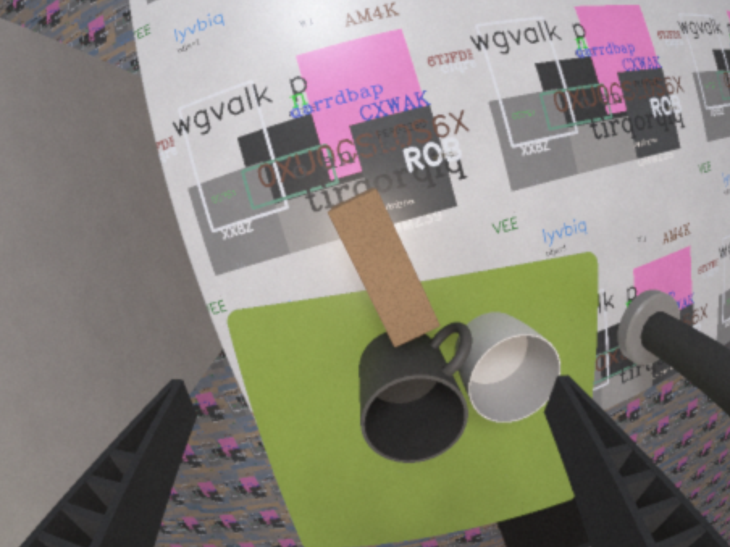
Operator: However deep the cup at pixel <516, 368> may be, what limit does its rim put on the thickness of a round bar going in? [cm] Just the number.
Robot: 8
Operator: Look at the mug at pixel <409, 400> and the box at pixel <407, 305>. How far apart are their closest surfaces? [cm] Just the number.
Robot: 1
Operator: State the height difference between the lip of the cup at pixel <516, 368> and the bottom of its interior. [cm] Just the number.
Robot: 7
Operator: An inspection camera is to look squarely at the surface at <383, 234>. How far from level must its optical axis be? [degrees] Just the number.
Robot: 90
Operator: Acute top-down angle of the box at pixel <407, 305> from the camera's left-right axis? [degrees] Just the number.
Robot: 64
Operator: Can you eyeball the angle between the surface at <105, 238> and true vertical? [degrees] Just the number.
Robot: 0
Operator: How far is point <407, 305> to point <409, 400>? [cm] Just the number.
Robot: 14
